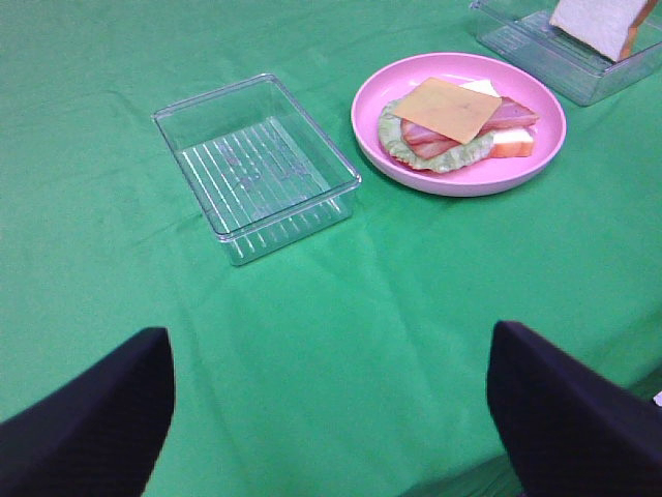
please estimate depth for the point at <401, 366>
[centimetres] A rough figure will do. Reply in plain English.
I'd say 37 centimeters.
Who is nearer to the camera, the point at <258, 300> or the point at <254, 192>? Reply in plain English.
That would be the point at <258, 300>.
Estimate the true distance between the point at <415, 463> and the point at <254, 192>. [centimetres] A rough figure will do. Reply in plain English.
Approximately 28 centimeters.
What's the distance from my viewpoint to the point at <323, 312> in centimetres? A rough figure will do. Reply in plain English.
The point at <323, 312> sits about 41 centimeters away.
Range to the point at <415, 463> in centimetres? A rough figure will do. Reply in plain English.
Looks like 33 centimeters.
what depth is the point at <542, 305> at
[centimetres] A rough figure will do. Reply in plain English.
Maybe 40 centimeters.
